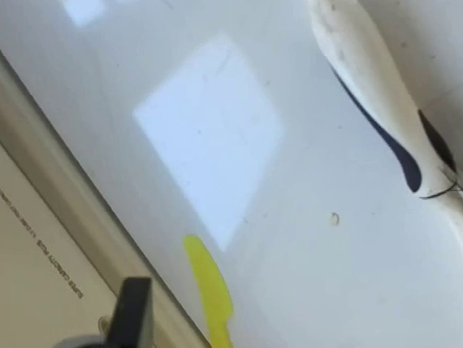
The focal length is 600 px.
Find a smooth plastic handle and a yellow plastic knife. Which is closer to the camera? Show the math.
Smooth plastic handle: at (349, 39), depth ≈ 27.1 cm
Yellow plastic knife: at (215, 297), depth ≈ 43.7 cm
Compare the depths: 27.1 < 43.7
Answer: smooth plastic handle
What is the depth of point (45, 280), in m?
0.41
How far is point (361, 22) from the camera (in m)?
0.27
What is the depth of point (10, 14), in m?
0.36
